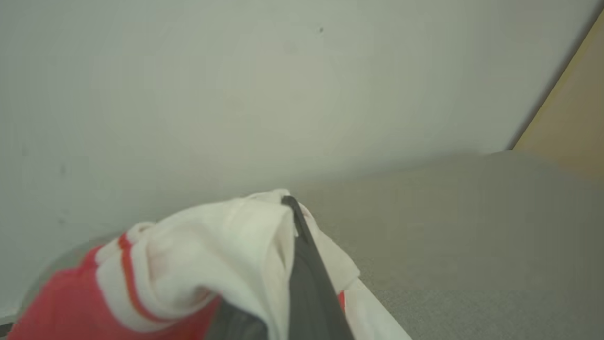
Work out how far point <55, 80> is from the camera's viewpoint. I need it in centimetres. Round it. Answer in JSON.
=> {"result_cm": 26}
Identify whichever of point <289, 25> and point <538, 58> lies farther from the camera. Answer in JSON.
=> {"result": "point <538, 58>"}
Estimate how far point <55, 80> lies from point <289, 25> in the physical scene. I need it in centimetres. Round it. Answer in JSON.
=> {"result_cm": 27}
